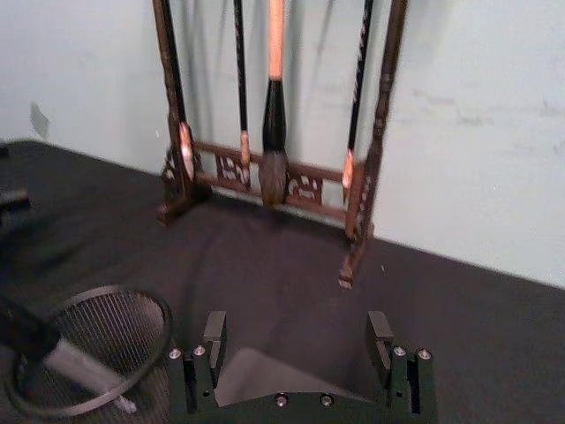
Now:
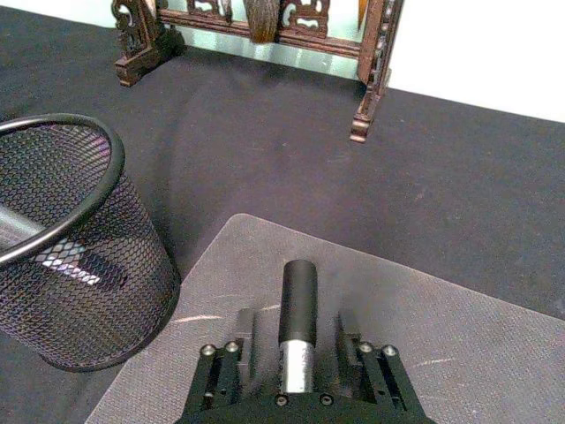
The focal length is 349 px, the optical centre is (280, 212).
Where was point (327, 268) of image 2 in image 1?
hidden
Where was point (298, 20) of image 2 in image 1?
[300, 191]
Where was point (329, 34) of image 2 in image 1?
[323, 203]
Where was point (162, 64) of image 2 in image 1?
[193, 208]
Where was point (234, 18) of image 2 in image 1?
[251, 186]
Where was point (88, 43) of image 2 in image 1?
[135, 187]
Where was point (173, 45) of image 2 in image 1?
[203, 195]
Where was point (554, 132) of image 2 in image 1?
[506, 285]
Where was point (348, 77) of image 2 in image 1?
[339, 227]
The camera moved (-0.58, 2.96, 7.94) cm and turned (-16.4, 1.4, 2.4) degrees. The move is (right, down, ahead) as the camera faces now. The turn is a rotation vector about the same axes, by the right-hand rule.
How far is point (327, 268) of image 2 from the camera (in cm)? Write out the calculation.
Match in image 1: hidden, so can't triangulate
Depth ≈ 21.5 cm
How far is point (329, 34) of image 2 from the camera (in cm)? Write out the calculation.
Match in image 1: (323, 203)
Lens distortion: small
Without the rotation = (323, 203) rotated by (16.4, -1.4, -2.4) degrees = (314, 98)
Shift in y = 98 - 34 = 64 px
Pixels from centre = 98 - 212 = -114 px
Depth = (focal length * move down - pixels from centre * move ahead) / shift = (349 * 2.96 - (-114) * 7.94) / 64 = (1033.04 - (-905.16)) / 64 = 1938.2 / 64 = 30.3 cm
